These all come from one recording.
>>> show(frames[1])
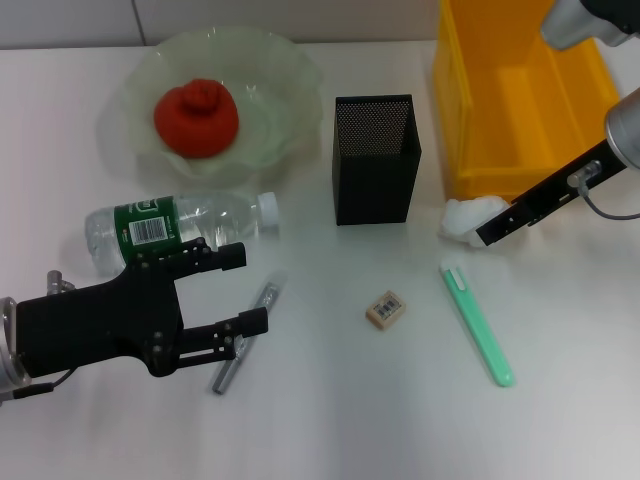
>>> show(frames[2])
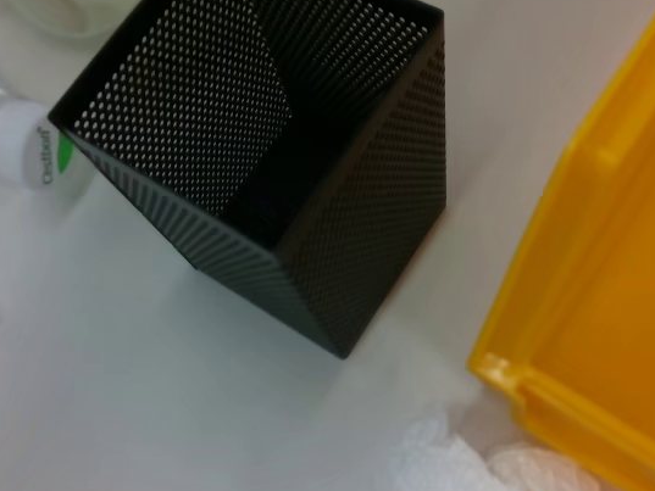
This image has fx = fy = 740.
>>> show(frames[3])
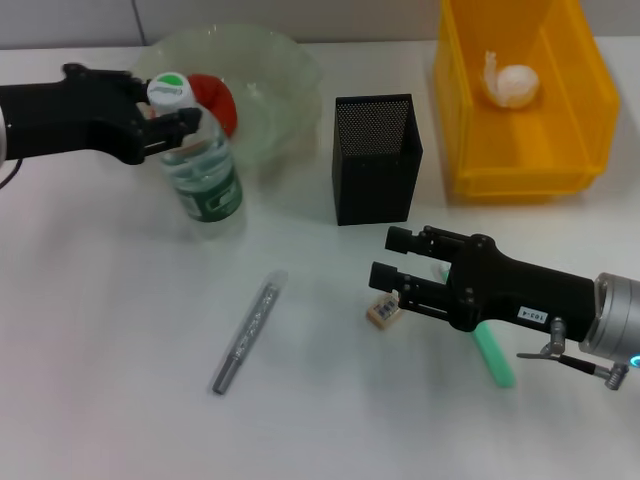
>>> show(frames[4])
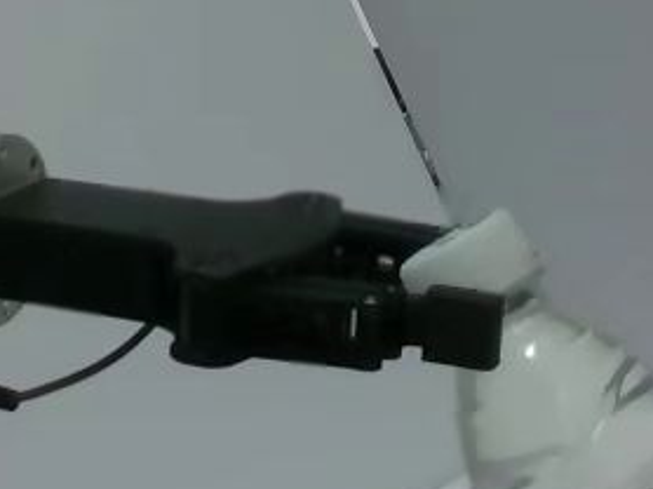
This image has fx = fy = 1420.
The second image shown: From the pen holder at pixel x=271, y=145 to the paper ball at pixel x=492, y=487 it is 6.0 inches.
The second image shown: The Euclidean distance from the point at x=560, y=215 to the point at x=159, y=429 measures 6.6 inches.
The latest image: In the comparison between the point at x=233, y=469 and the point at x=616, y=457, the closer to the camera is the point at x=616, y=457.
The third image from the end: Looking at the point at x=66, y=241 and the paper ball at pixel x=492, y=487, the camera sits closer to the paper ball at pixel x=492, y=487.
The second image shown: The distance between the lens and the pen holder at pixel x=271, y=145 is 11.4 inches.
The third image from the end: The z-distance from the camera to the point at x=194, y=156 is 9.8 inches.
